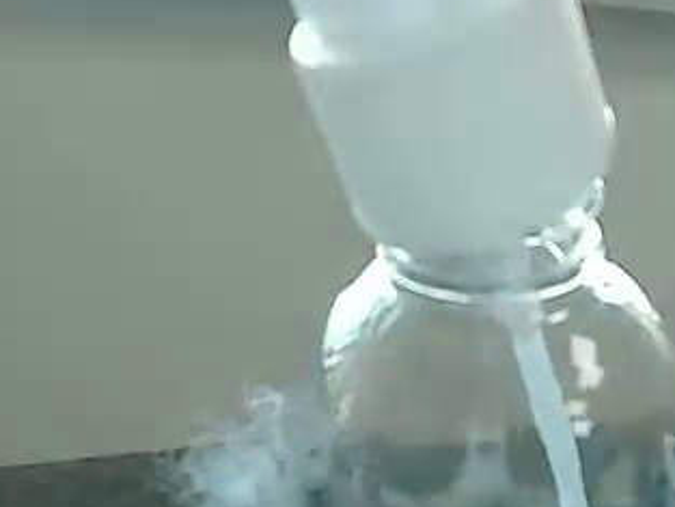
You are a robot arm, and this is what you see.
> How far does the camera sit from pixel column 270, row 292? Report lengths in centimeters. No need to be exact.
50 cm
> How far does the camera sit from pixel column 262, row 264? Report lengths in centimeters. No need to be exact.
49 cm
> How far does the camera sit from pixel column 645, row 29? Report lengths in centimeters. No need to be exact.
52 cm
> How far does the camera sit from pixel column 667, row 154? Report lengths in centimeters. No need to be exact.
55 cm
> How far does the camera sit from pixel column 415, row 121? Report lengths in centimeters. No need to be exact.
8 cm
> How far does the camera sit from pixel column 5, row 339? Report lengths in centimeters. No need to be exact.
46 cm
